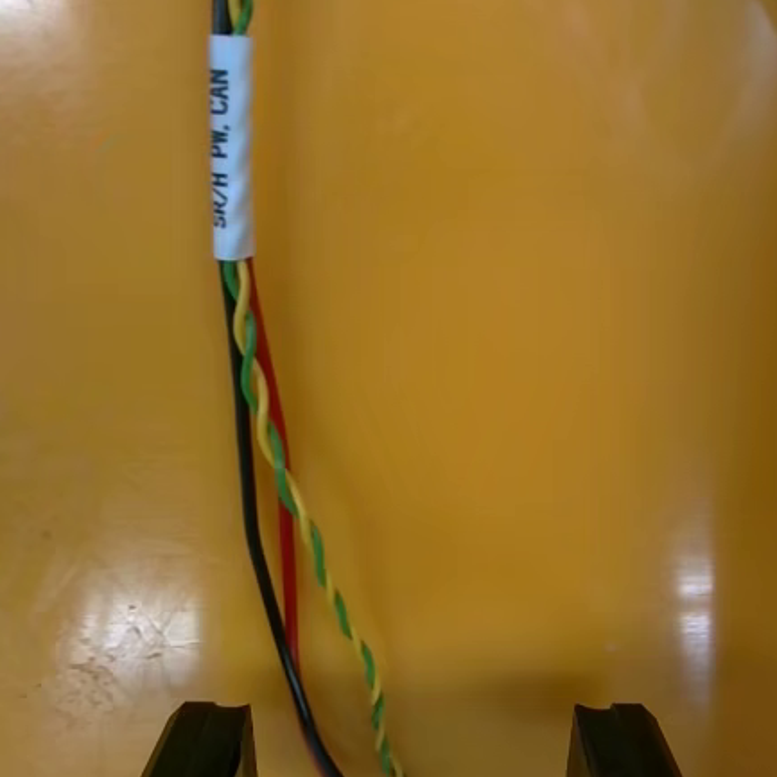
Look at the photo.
What's the biggest dimension of the white label (cm)? Format: JSON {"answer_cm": 2.4}
Depth of the white label from the viewer (cm)? Format: JSON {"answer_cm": 7.7}
